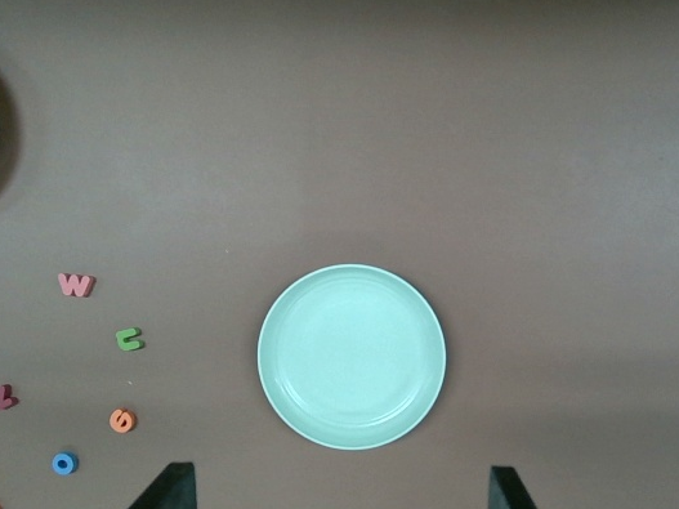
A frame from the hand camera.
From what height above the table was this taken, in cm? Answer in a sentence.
The camera is 54 centimetres above the table.
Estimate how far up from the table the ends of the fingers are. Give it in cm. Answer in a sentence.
The fingertips are 38 centimetres off the table.
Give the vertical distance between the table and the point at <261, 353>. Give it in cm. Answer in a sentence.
Measured up from the table, the point at <261, 353> is at 2 centimetres.
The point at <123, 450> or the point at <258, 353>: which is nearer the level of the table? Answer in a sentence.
The one that's lower is the point at <123, 450>.
